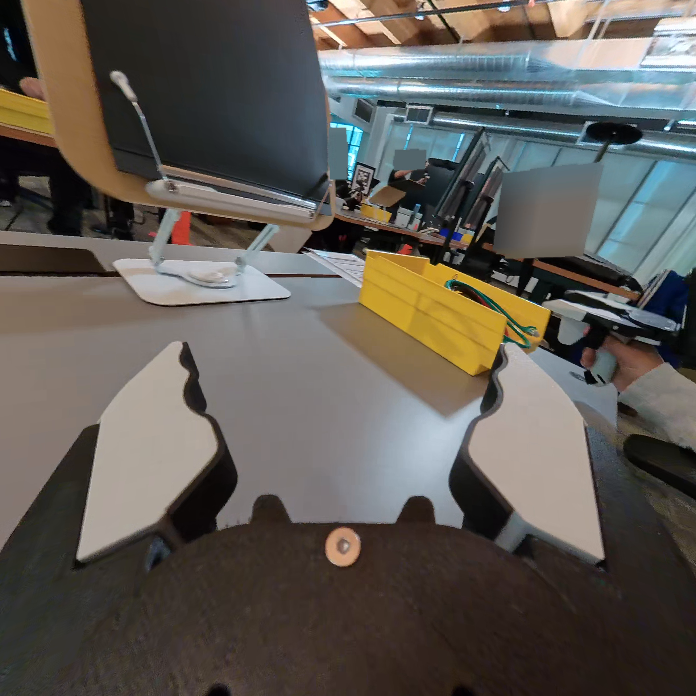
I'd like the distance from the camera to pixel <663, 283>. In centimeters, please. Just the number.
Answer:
143
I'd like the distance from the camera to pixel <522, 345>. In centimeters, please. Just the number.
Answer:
46
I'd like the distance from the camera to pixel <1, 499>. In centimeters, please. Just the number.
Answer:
15
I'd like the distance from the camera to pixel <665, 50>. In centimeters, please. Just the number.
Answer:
299
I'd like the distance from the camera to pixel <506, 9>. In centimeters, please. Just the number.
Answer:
379
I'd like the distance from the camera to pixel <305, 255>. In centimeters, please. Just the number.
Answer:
82
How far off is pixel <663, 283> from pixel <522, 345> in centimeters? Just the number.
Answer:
163
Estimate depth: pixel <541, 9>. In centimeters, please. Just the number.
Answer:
365
